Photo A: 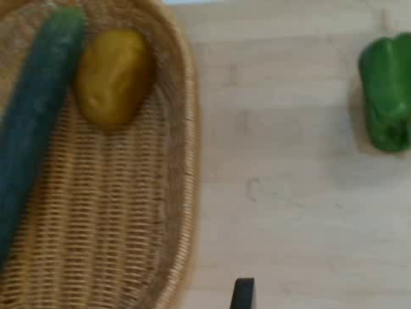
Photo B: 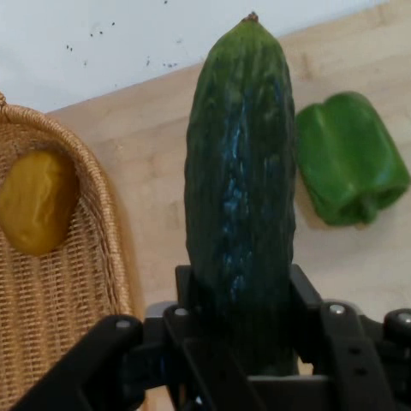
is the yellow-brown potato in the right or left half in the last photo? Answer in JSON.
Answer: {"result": "left"}
